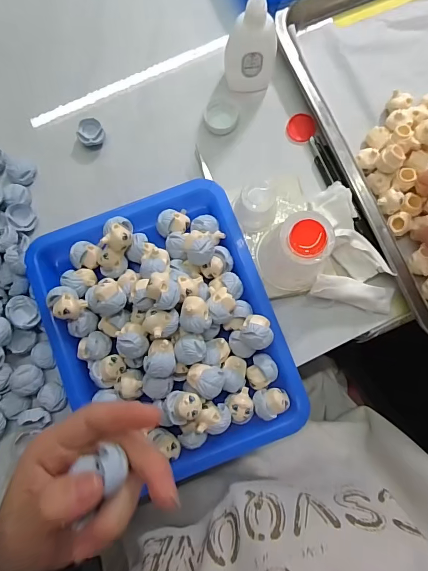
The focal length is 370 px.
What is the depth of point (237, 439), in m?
0.268
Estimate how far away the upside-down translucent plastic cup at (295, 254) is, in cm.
28.9
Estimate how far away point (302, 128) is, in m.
0.338
